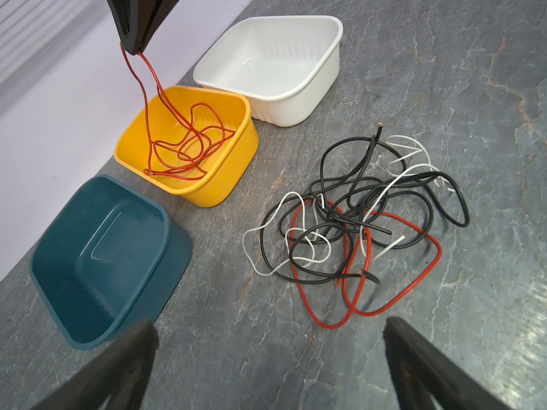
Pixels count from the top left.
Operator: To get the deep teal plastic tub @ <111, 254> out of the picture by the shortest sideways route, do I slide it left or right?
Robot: left
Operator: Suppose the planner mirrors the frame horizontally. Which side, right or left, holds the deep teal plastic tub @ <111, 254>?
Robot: right
